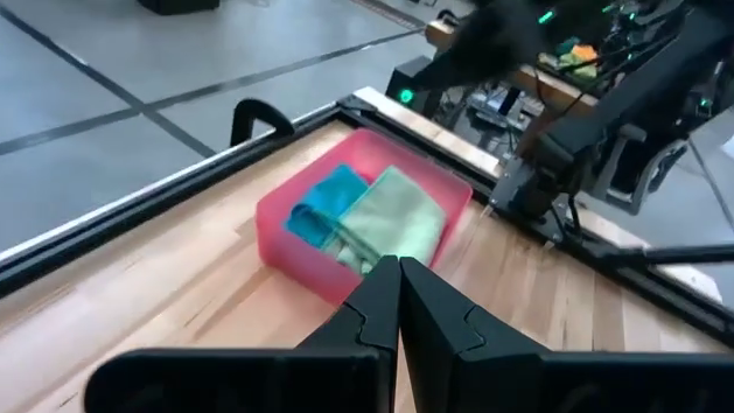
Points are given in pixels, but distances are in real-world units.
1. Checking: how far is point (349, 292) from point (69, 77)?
Roughly 214.4 cm in a straight line.
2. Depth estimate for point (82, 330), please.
Looks like 30.1 cm.
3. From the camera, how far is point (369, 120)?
The camera is 68.2 cm from point (369, 120).
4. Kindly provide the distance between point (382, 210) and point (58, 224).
~128.9 cm
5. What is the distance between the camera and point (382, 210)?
Its depth is about 44.7 cm.
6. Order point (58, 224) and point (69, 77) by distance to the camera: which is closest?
point (58, 224)
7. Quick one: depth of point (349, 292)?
Roughly 37.0 cm.
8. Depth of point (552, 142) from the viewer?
Roughly 50.4 cm from the viewpoint.
